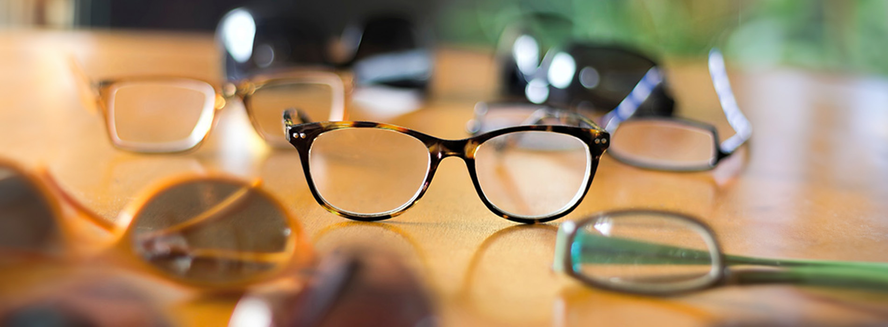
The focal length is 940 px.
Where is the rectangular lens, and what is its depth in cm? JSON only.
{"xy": [646, 253], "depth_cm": 33.7}
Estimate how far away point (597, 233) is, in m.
0.34
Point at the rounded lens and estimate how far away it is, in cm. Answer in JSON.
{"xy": [212, 231], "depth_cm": 32.3}
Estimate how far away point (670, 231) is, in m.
0.35
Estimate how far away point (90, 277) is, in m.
0.28
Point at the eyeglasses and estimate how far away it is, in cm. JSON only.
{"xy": [415, 158], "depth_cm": 42.3}
